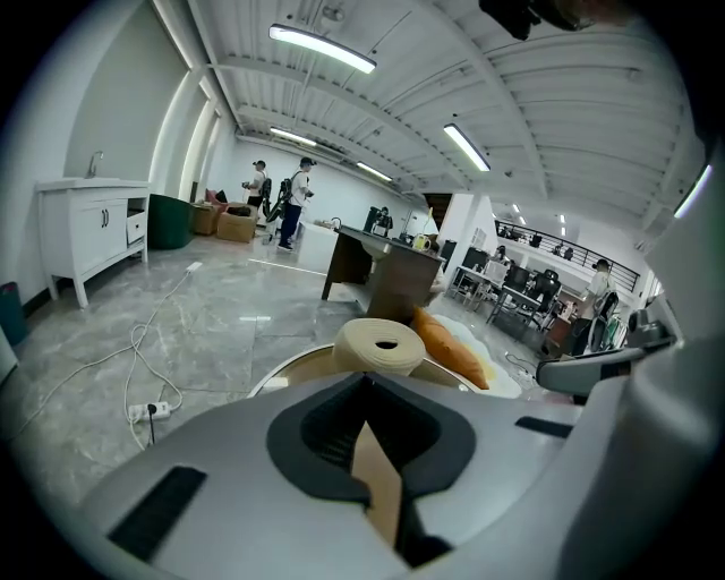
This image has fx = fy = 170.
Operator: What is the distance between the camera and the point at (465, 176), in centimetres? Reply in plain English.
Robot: Looking through the camera, the point at (465, 176) is about 328.8 centimetres away.
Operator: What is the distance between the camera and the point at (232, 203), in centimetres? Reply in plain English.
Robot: The estimated depth of the point at (232, 203) from the camera is 273.0 centimetres.
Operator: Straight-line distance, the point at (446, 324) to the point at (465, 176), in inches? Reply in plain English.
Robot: A straight line from the point at (446, 324) to the point at (465, 176) would be 159.7 inches long.
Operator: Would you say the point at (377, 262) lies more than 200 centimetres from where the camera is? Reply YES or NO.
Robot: NO
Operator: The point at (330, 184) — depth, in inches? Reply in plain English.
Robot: Seen from the camera, the point at (330, 184) lies at a depth of 173.5 inches.
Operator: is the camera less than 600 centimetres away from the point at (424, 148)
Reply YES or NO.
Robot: YES
